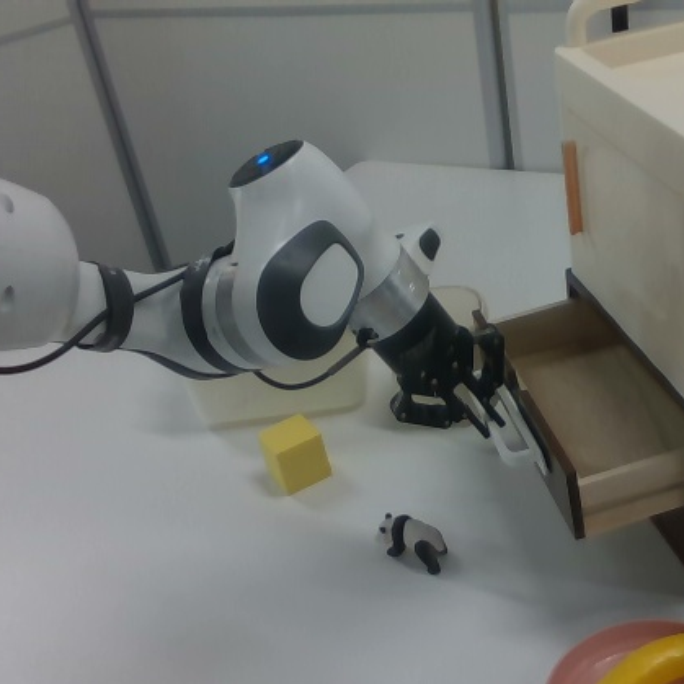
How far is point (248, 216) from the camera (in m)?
0.762
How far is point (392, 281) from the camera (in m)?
0.838
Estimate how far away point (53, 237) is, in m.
0.589
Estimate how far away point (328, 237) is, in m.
0.768
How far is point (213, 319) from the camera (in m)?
0.763
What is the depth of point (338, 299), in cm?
76.8
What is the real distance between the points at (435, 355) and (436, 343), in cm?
1.1
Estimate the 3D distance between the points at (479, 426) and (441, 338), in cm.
12.7
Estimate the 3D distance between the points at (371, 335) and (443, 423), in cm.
14.3
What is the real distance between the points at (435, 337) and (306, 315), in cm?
16.9
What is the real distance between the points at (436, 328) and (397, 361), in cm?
4.6
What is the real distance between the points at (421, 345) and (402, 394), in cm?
7.6
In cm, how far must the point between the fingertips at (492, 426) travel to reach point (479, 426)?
2.4
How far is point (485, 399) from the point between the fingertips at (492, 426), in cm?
4.6
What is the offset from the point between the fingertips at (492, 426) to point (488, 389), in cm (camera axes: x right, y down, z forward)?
-0.4, -3.8, -3.4
